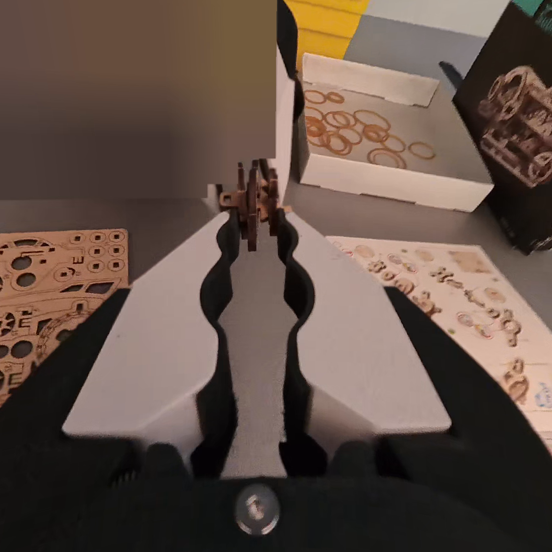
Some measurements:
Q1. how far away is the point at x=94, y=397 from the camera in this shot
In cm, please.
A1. It's about 7.0 cm away.

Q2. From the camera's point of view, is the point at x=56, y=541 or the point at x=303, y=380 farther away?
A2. the point at x=303, y=380

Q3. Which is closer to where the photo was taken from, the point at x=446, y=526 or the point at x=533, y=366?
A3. the point at x=446, y=526

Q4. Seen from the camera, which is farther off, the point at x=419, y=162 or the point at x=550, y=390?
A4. The point at x=419, y=162, it's more distant.

